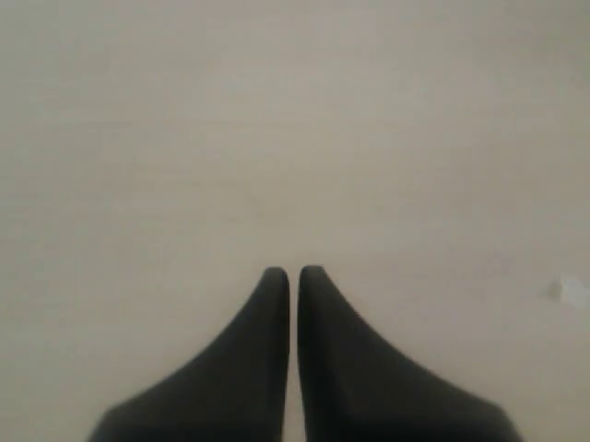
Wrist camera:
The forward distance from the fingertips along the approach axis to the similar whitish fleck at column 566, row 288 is one hundred sixty-one millimetres.
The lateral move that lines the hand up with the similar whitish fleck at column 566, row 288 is one hundred seventy-eight millimetres to the right.
